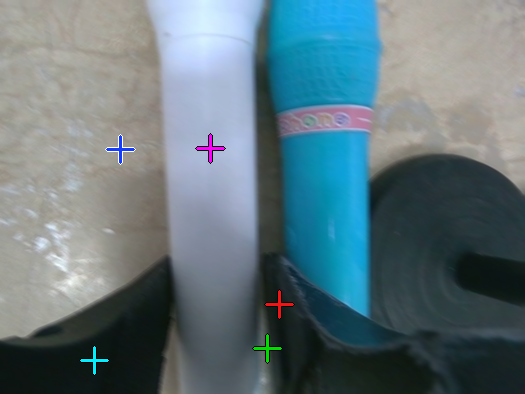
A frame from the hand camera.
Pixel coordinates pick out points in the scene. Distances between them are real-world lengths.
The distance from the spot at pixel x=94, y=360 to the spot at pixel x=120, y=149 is 10.0 cm.
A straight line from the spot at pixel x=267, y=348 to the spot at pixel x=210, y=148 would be 9.5 cm long.
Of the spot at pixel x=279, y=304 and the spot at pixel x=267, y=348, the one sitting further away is the spot at pixel x=267, y=348.
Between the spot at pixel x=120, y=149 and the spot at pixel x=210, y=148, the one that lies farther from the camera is the spot at pixel x=120, y=149.
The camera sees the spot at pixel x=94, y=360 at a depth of 6.3 cm.
